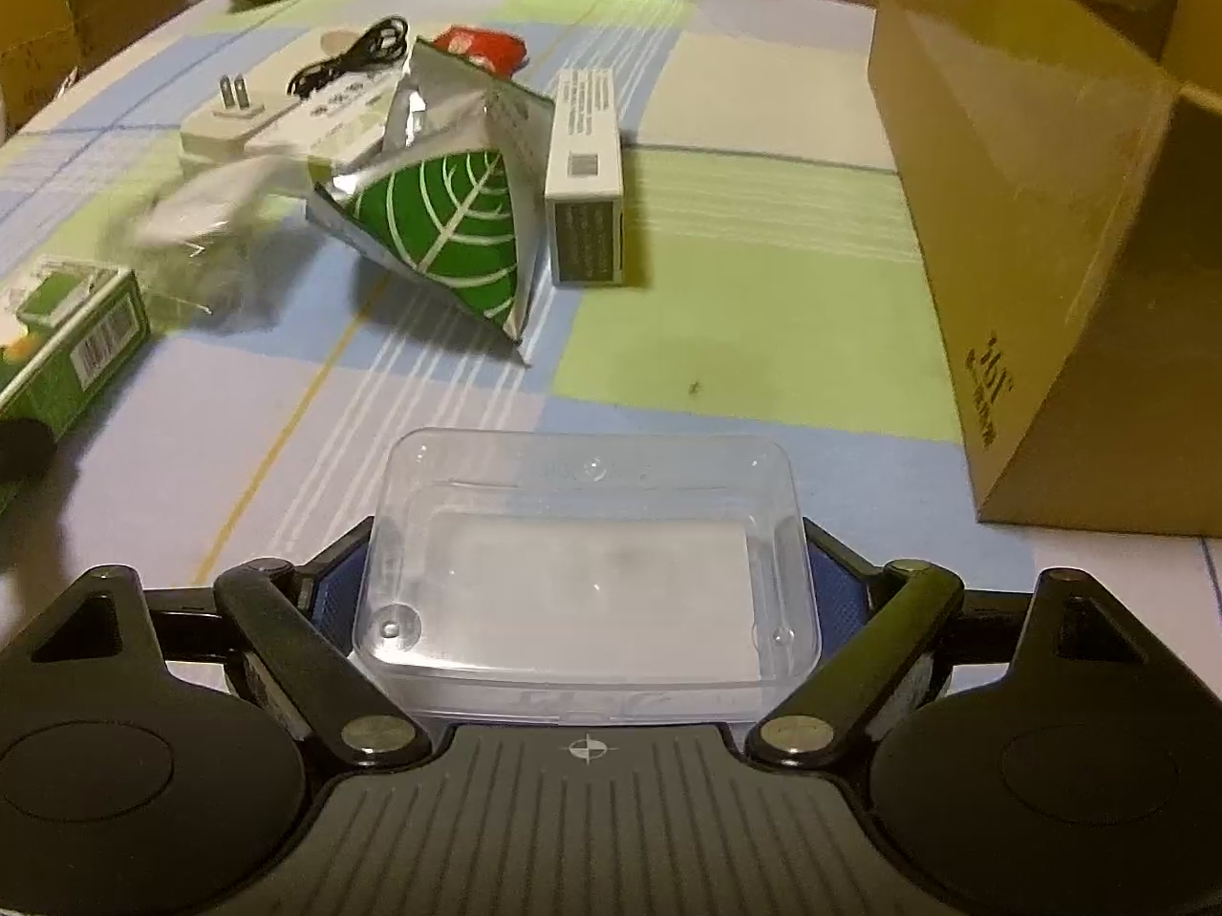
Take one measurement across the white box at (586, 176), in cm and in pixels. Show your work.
Physical size ≈ 2.6 cm
Edges: (546, 176), (621, 176)
Size in pixels = 621 − 546 = 75 px
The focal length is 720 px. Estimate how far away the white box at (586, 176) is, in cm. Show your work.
Distance from the camera = focal length × physical size / size in pixels = 720 × 2.6 / 75 = 25.0 cm
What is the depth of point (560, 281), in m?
0.26
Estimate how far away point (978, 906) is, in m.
0.03
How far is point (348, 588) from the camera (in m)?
0.11
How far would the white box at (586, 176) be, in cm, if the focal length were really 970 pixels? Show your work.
Distance from the camera = focal length × physical size / size in pixels = 970 × 2.6 / 75 = 33.6 cm
